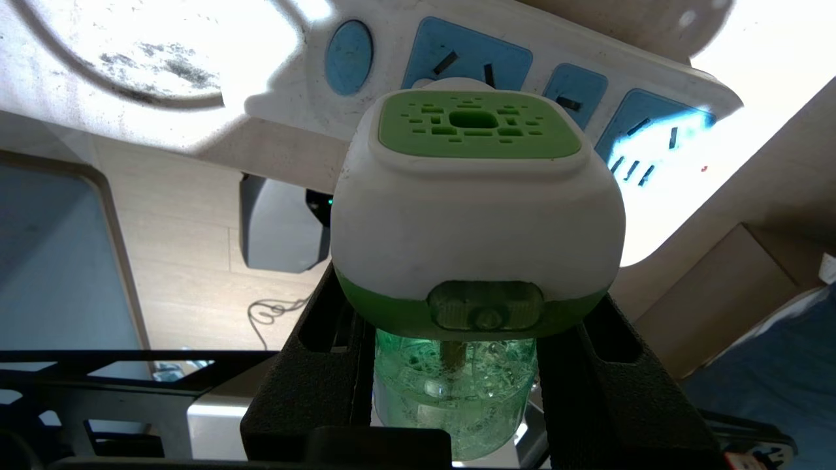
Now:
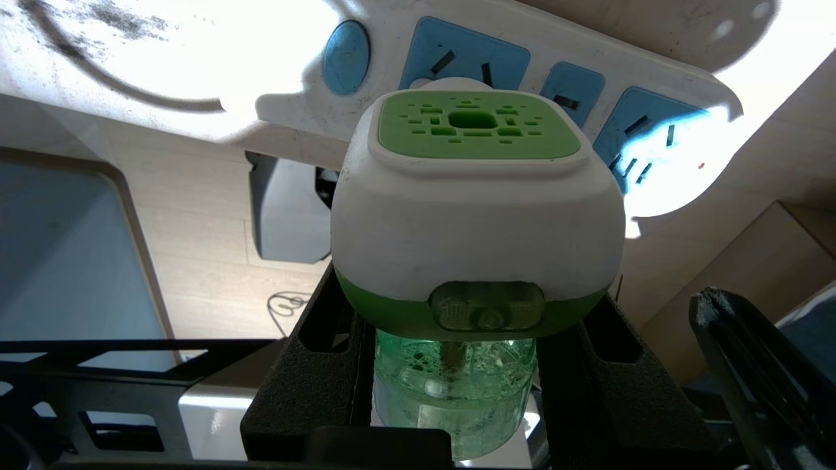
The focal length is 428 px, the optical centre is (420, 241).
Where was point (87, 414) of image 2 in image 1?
[89, 423]
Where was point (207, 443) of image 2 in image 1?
[209, 448]
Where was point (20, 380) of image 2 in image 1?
[29, 389]
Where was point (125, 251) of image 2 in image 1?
[104, 256]
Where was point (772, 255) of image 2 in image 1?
[736, 274]
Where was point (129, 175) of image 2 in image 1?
[112, 179]
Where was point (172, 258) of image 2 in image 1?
[152, 263]
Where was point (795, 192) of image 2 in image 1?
[757, 216]
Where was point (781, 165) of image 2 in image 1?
[745, 190]
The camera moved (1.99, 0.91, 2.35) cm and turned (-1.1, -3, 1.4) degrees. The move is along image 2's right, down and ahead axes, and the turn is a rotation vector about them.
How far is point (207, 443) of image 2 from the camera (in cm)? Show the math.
Match in image 1: (209, 448)
Lens distortion: small
With the camera's turn undone = (209, 448) rotated by (1.1, 3, -1.4) degrees = (243, 438)
Disparity in x = 243 - 207 = 36 px
Pixels from centre = 243 - 420 = -177 px
Depth = (focal length * move right - pixels from centre * move ahead) / disparity = (428 * 1.99 - (-177) * 2.35) / 36 = (851.72 - (-415.95)) / 36 = 1267.67 / 36 = 35.2 cm
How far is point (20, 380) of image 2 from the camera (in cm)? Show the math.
Match in image 1: (29, 389)
Lens distortion: small
With the camera's turn undone = (29, 389) rotated by (1.1, 3, -1.4) degrees = (74, 382)
Disparity in x = 74 - 20 = 54 px
Pixels from centre = 74 - 420 = -346 px
Depth = (focal length * move right - pixels from centre * move ahead) / disparity = (428 * 1.99 - (-346) * 2.35) / 54 = (851.72 - (-813.1)) / 54 = 1664.82 / 54 = 30.8 cm
